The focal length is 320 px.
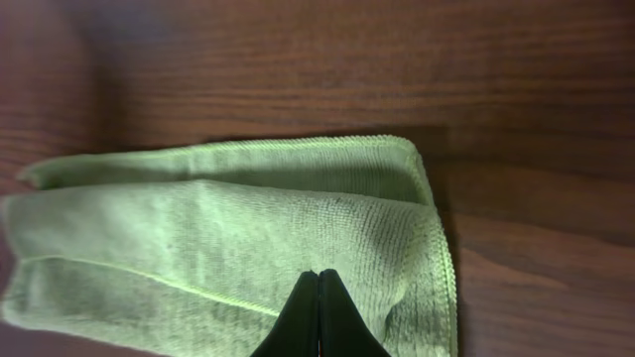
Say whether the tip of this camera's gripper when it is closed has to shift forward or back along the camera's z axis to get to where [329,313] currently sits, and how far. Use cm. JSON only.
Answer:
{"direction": "back", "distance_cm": 2.8}

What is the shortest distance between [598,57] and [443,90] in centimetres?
6.1

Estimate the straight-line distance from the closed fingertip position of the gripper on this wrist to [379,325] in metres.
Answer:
0.071

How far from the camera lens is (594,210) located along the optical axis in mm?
131

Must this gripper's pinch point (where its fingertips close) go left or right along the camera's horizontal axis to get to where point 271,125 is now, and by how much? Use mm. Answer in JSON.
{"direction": "left", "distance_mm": 25}

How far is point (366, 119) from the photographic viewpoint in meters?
0.166

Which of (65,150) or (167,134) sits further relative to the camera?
(65,150)

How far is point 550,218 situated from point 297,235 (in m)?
0.114

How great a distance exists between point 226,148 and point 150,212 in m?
0.064

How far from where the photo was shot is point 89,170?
238 millimetres

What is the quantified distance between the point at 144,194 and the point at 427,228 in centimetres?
17.0

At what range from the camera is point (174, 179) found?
211 mm

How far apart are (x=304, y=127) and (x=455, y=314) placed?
11.9cm

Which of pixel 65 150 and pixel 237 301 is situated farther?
pixel 65 150

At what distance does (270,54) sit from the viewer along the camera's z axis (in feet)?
0.617

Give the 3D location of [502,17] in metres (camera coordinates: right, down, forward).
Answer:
(0.085, -0.073, 0.145)

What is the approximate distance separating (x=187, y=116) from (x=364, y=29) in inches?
4.85

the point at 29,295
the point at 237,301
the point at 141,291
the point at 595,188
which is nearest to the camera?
the point at 595,188

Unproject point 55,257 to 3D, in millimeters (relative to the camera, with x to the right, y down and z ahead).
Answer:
(-194, 60, 238)

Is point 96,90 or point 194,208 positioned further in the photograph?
point 96,90

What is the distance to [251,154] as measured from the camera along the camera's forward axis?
0.190 m

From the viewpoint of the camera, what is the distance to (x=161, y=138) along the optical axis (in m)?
0.217

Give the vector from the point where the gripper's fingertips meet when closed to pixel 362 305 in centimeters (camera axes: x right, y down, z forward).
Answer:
(2.2, 2.4, 5.3)

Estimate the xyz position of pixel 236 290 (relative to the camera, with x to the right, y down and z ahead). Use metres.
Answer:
(-0.044, 0.064, 0.182)

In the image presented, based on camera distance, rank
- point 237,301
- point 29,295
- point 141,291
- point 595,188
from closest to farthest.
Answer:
1. point 595,188
2. point 237,301
3. point 141,291
4. point 29,295

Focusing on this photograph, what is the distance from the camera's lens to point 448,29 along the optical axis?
153mm

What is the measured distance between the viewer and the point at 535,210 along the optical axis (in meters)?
0.139
